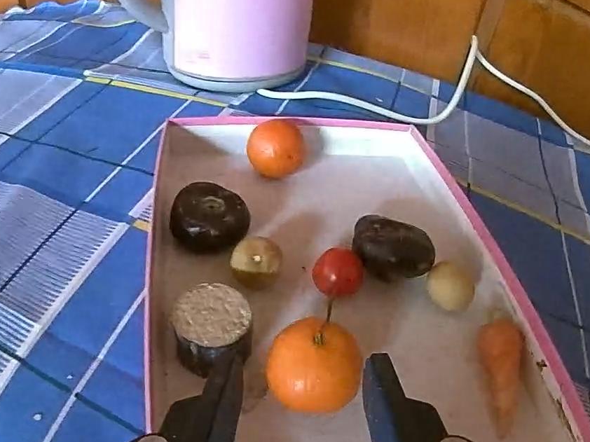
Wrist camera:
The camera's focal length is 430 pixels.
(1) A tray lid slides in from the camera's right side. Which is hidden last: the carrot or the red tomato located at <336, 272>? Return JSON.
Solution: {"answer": "the red tomato"}
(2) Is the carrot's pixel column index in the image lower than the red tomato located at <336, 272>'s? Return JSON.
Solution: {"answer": "no"}
